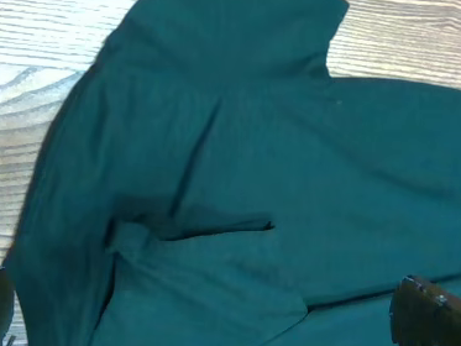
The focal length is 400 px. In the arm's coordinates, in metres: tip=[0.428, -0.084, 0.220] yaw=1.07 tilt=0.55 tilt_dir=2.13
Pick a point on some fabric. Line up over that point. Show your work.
Fabric: at (255, 185)
Spot straight below the gripper: (120, 195)
Gap right in the image ~ 0.112 m
Gap up in the image ~ 0.006 m
Image right, in the arm's axes = (cos(yaw), sin(yaw)) = (cos(1.07), sin(1.07)) = (0.480, 0.877)
Image up, in the arm's axes = (-sin(yaw), cos(yaw)) = (-0.877, 0.480)
Move = gap right * image right + gap up * image up = 0.112 * (0.480, 0.877) + 0.006 * (-0.877, 0.480) = (0.048, 0.101) m
Target = tip + move = (0.428, -0.084) + (0.048, 0.101) = (0.476, 0.017) m
Length of the move = sqrt(0.048**2 + 0.101**2) = 0.112 m
Lined up already (within 0.02 m)? 0.112 >= 0.02, so no
